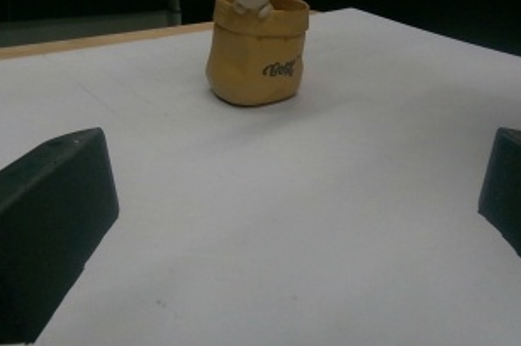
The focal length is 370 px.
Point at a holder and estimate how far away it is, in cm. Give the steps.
Location: (255, 44)
Opposite edges: (213, 29), (304, 41)
Apparent size = √((304 - 213)² + (41 - 29)²) = 92 px
Real size ≈ 7.4 cm
Distance from the camera = focal length × real size / apparent size = 370 × 7.4 / 92 = 29.8 cm
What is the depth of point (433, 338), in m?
0.153
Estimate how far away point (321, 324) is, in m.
0.153
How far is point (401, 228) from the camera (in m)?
0.209
